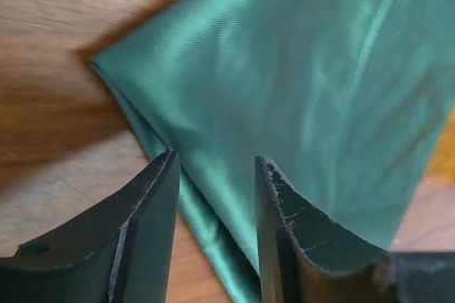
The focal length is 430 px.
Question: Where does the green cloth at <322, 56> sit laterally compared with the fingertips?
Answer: Just about 5.0 centimetres to the right.

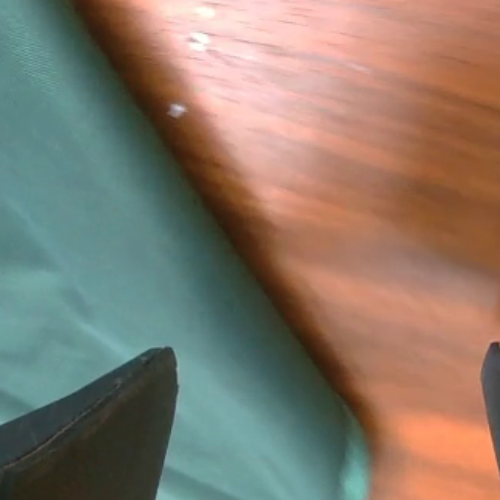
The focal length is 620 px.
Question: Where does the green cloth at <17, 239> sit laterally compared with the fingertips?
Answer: Just about 10.1 centimetres to the left.

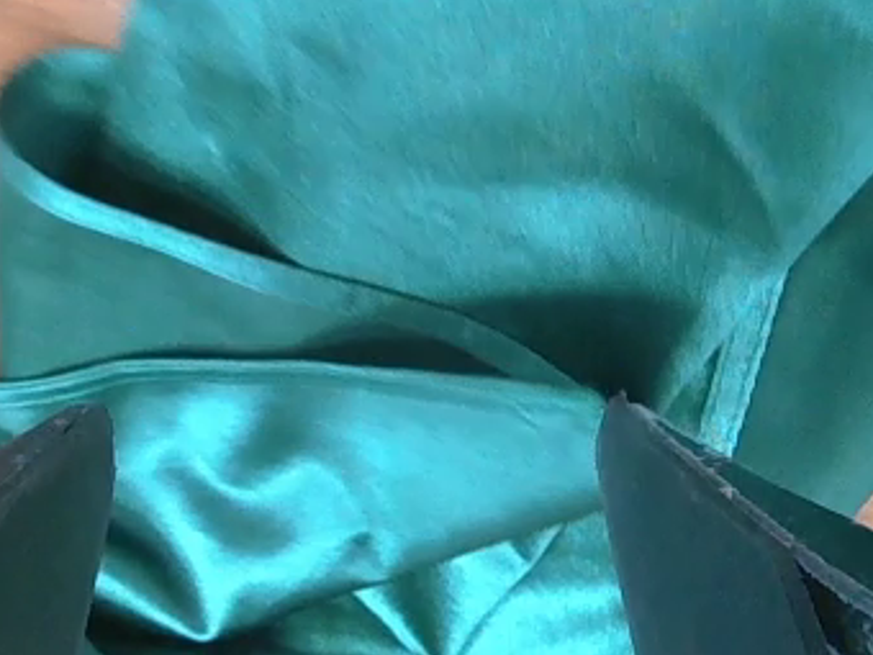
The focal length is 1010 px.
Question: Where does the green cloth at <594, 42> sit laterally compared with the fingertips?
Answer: Just about 4.1 centimetres to the right.

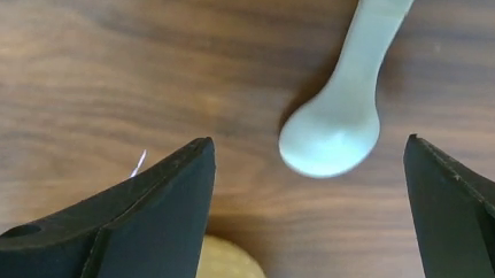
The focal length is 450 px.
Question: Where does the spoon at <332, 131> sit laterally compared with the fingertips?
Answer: Just about 0.8 centimetres to the right.

